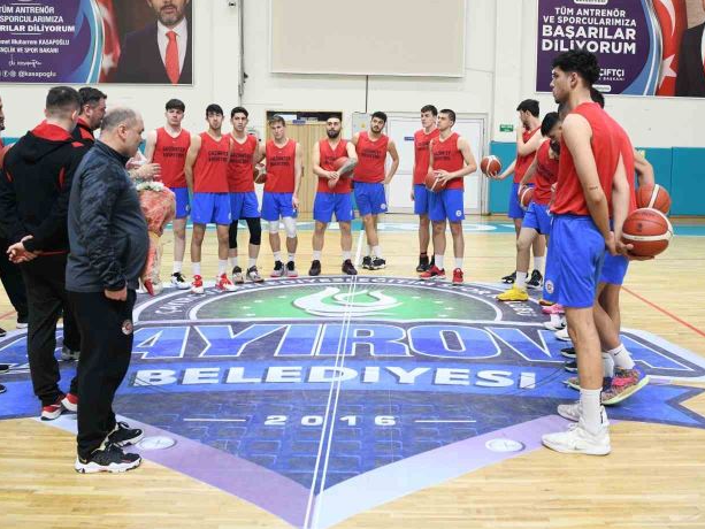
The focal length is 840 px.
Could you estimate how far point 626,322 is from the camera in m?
7.88

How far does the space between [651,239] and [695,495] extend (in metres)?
1.30

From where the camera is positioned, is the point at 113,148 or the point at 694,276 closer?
the point at 113,148

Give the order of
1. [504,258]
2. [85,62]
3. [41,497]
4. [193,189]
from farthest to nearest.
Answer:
[85,62] > [504,258] > [193,189] > [41,497]

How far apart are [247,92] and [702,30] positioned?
10.3 metres

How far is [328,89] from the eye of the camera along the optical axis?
62.5 ft

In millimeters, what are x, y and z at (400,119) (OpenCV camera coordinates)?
(1099, -3317, 19213)

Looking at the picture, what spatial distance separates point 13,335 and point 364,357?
9.95 feet

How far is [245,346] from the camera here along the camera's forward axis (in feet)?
21.2

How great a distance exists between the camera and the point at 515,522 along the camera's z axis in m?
3.55

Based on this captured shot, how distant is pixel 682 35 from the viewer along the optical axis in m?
19.0

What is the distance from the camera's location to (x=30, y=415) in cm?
491

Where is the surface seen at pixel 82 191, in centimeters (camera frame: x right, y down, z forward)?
(-129, -35, 397)

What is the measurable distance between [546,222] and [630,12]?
12.8m

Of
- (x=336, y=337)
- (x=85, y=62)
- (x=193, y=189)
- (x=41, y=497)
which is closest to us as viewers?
(x=41, y=497)

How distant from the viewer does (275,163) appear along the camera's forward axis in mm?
10225

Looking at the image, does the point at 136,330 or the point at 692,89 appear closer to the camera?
the point at 136,330

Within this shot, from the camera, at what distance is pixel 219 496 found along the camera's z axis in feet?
12.3

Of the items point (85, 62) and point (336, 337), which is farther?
point (85, 62)

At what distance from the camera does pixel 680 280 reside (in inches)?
418

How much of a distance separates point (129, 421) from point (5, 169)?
62.9 inches

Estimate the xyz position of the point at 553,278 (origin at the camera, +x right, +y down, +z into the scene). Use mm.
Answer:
(1112, 79, 4690)

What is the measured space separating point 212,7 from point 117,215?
1559cm
